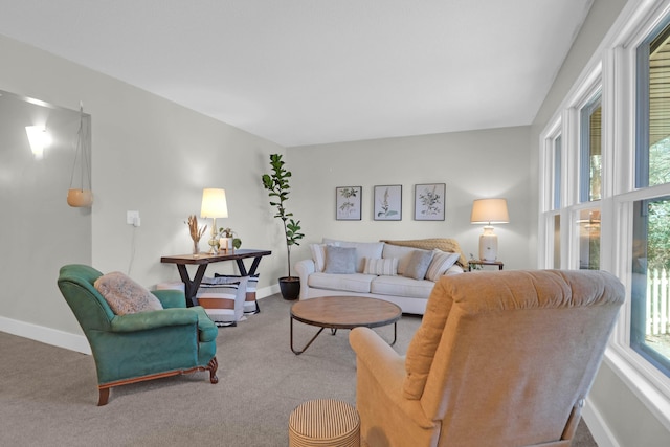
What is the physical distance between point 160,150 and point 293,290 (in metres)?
2.51

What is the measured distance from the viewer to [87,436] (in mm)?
1812

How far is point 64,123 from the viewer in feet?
9.86

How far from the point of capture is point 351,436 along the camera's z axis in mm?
1195

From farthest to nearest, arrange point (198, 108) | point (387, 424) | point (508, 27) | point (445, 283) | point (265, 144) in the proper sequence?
1. point (265, 144)
2. point (198, 108)
3. point (508, 27)
4. point (387, 424)
5. point (445, 283)

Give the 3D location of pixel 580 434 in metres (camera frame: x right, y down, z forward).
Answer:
(1.35, 1.16, 1.87)

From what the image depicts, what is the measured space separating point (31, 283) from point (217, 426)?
8.93ft

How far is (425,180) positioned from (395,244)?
1.03 metres

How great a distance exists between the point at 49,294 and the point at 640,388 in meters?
4.31

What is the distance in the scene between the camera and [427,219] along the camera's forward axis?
4961mm

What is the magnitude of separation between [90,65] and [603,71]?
369cm

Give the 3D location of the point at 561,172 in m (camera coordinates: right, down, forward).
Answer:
(1.92, -0.43, 2.89)

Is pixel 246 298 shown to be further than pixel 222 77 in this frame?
Yes

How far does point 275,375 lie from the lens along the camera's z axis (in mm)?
2533

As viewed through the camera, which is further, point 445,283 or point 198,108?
point 198,108

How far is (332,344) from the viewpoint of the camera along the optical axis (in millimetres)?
3178

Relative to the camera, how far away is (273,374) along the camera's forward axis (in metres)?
2.55

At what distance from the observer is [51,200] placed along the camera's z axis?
3125 millimetres

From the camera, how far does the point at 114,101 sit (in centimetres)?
312

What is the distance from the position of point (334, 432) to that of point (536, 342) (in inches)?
28.4

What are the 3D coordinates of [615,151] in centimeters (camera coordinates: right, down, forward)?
(144, -37, 175)

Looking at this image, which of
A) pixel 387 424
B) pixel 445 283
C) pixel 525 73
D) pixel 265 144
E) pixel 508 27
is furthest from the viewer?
pixel 265 144

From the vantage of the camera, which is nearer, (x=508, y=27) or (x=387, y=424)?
(x=387, y=424)
